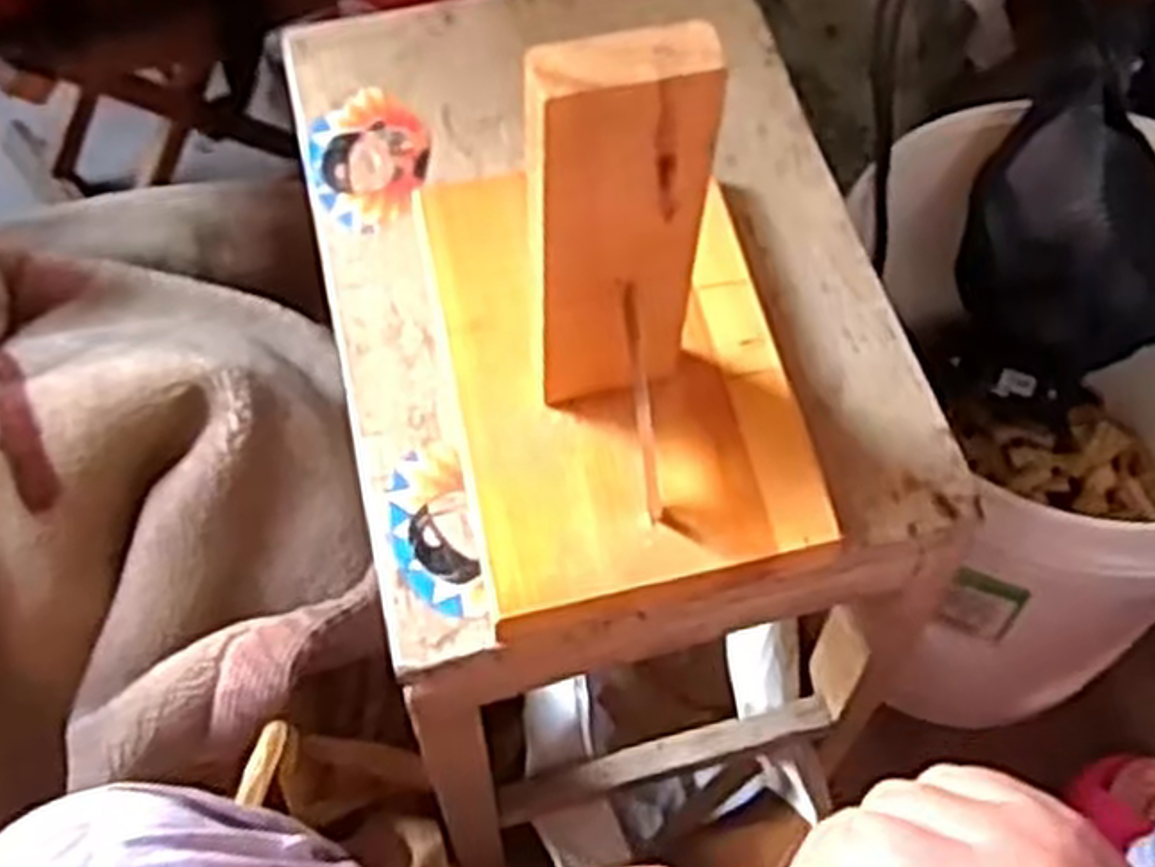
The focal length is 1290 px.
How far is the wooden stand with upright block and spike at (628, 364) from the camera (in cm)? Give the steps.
Edge pixels: (537, 47), (670, 588)
Actual size ≈ 21.0 cm
Size in pixels = √((670 - 537)² + (588 - 47)²) = 557 px
Depth = focal length × actual size / size in pixels = 1290 × 21.0 / 557 = 48.6 cm
